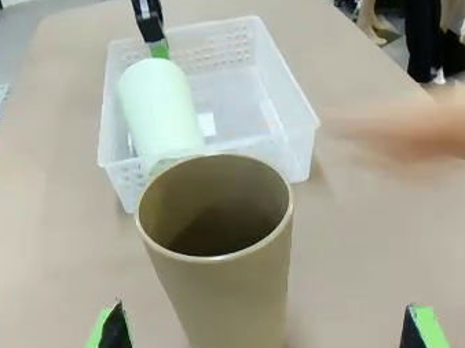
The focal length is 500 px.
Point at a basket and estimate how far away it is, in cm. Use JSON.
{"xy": [255, 113], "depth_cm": 62.7}
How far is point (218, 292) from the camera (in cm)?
25.2
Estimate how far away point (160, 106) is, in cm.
51.1
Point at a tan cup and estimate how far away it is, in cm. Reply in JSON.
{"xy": [216, 216], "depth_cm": 32.1}
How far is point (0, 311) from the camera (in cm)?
40.4
